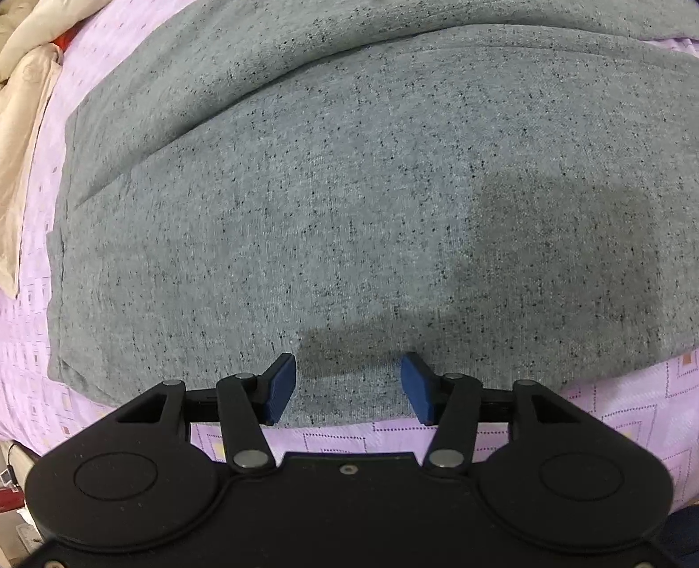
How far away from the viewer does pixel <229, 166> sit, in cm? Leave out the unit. 17.1
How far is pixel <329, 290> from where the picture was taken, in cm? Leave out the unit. 15.1
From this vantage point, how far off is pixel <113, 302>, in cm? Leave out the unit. 19.3
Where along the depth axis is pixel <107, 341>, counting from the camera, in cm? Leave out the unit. 19.3
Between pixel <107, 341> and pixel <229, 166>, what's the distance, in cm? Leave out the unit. 15.4
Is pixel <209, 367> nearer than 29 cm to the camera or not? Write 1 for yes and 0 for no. 1
